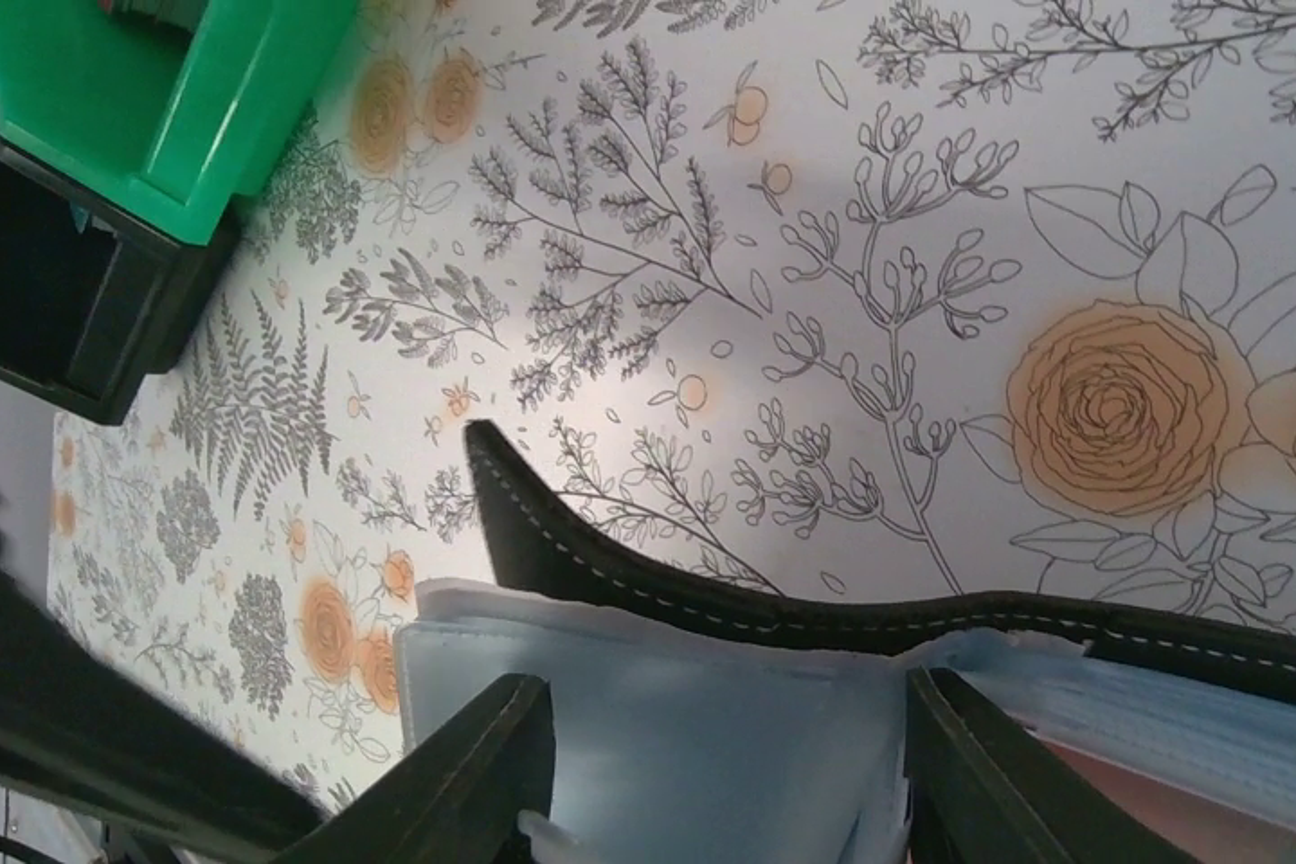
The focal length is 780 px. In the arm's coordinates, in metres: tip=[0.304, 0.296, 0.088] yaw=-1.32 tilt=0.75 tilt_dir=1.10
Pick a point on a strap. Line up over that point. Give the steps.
Strap: pixel (1196, 647)
Spot straight below the gripper: (735, 713)
Error right in the image: about 0.047 m
Error up in the image: about 0.009 m
Image right, in the arm's axes = (cos(yaw), sin(yaw)) = (cos(-1.32), sin(-1.32)) = (0.248, -0.969)
Image up, in the arm's axes = (-sin(yaw), cos(yaw)) = (0.969, 0.248)
Move = error right * image right + error up * image up = 0.047 * (0.248, -0.969) + 0.009 * (0.969, 0.248) = (0.020, -0.043) m
Goal = tip + move = (0.304, 0.296) + (0.020, -0.043) = (0.324, 0.253) m
Length of the move = sqrt(0.020^2 + (-0.043)^2) = 0.047 m
Lined up to begin with (within 0.02 m)? 0.047 >= 0.02, so no
